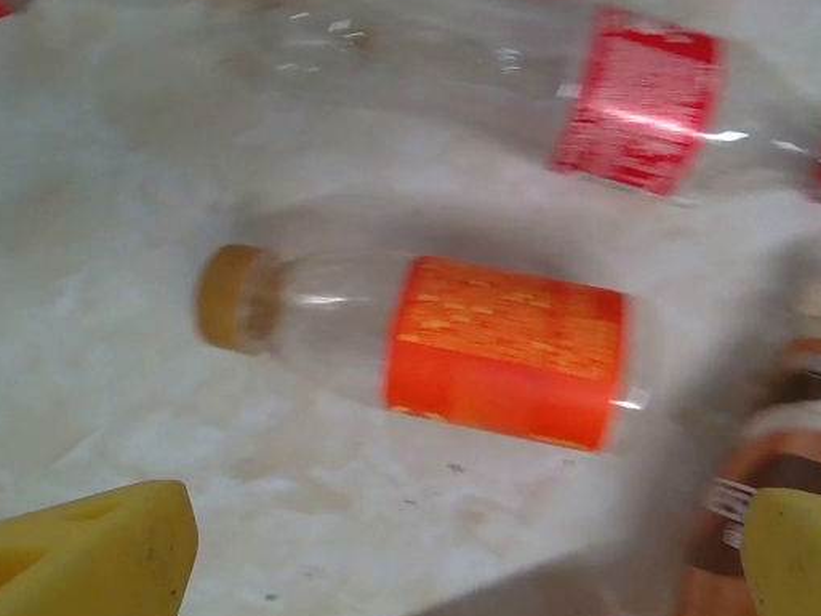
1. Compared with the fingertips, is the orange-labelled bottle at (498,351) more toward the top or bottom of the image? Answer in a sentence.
The orange-labelled bottle at (498,351) is nearer the top of the image than the fingertips.
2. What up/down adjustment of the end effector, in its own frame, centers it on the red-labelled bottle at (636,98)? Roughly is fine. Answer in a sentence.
The up/down offset of the red-labelled bottle at (636,98) from the tool axis, in the gripper's frame, is 4cm up.
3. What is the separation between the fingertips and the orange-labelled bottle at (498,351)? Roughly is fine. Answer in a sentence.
The Euclidean distance from the gripper fingertips to the orange-labelled bottle at (498,351) is 11cm.
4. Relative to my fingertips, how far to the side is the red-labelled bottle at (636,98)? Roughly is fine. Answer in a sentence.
The left/right displacement of the red-labelled bottle at (636,98) relative to the tool tip is 6cm right.
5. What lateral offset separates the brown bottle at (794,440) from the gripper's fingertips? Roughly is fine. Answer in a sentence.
Lining my fingers up with the brown bottle at (794,440) takes a sideways move of 11cm right.
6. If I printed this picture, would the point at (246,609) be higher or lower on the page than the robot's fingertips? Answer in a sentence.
The point at (246,609) is lower in the picture.
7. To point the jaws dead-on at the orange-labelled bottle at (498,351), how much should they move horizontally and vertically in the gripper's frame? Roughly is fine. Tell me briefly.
It's 1cm right and 3cm down.
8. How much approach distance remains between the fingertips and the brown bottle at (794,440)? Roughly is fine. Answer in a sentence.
The remaining forward travel before the fingers are even with the brown bottle at (794,440) is 10cm.
